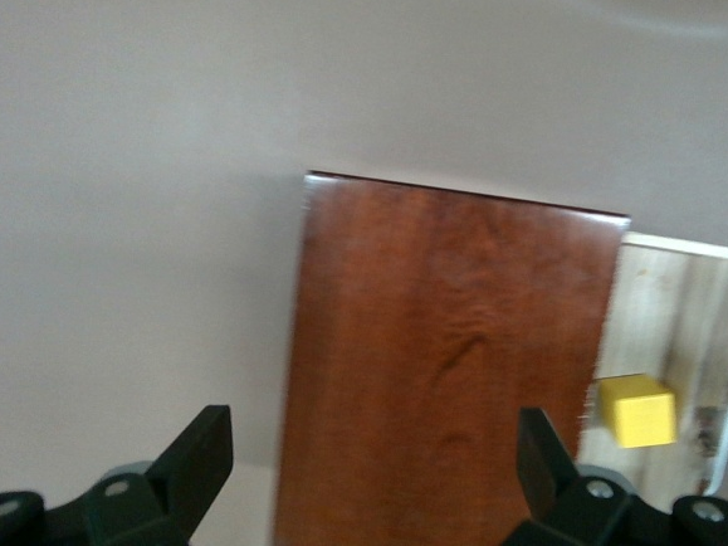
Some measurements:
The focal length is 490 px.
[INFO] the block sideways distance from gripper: 22.6 centimetres right
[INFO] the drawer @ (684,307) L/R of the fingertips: right
